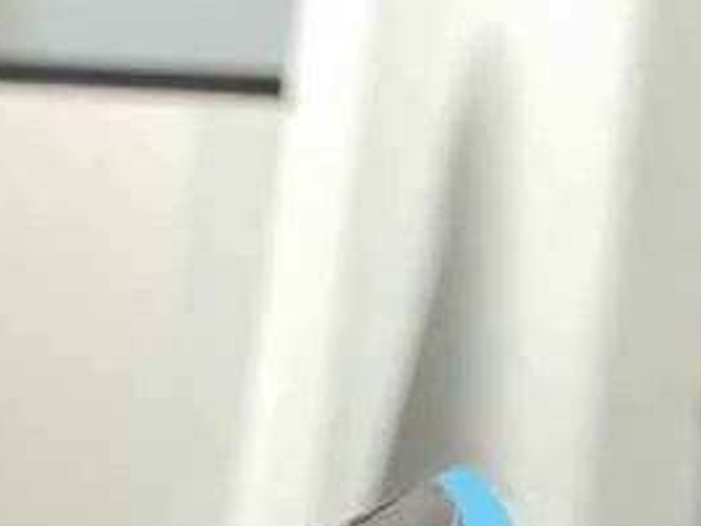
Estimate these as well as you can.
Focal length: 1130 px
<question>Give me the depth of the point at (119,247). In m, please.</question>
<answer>~1.090 m</answer>
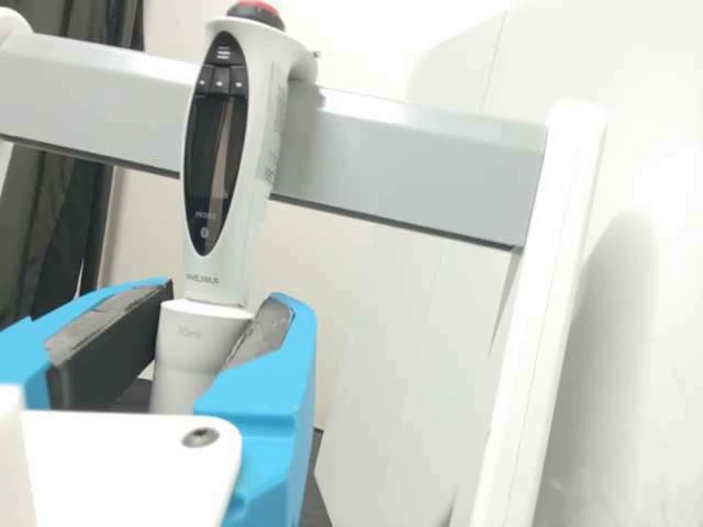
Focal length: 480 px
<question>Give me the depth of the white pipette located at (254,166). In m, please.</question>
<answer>~0.128 m</answer>
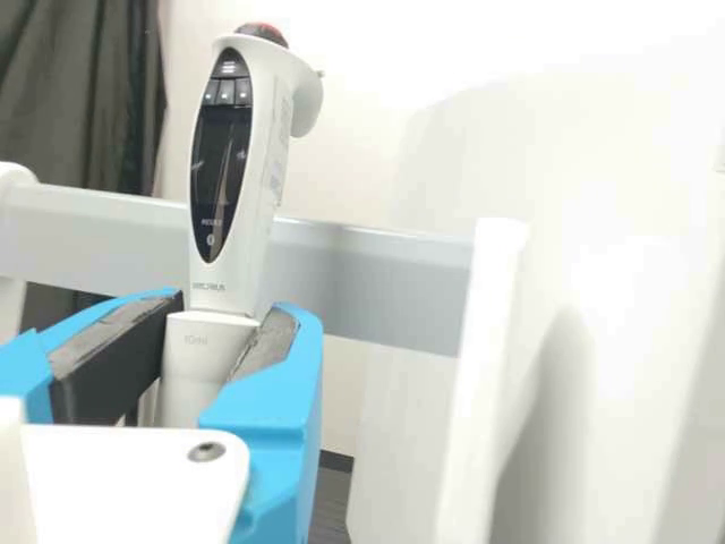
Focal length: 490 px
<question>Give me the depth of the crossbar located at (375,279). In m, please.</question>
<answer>~0.218 m</answer>
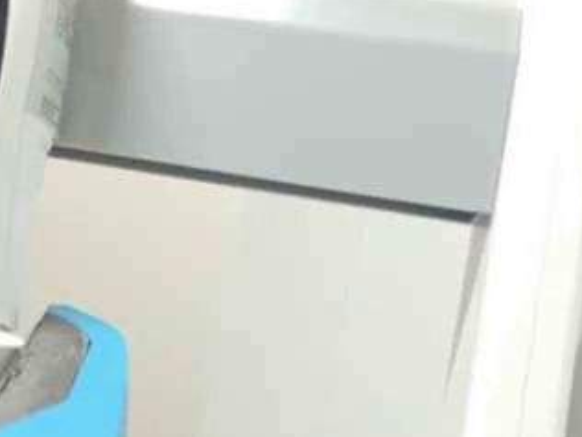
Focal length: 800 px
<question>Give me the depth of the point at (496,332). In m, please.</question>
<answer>~0.180 m</answer>
